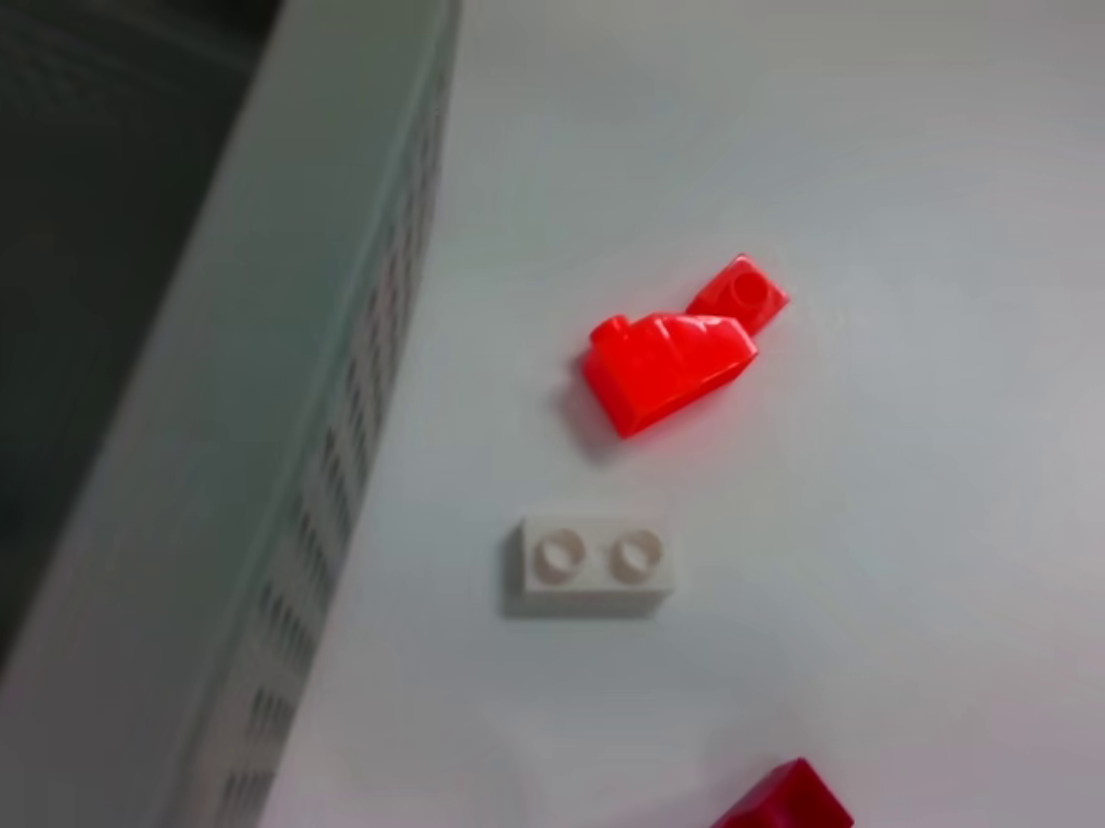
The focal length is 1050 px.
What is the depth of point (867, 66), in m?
0.27
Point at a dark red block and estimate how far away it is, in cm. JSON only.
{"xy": [786, 799], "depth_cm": 19.8}
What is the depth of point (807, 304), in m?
0.25
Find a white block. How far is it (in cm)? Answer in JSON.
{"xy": [591, 563], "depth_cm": 21.2}
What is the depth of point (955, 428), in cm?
24.3
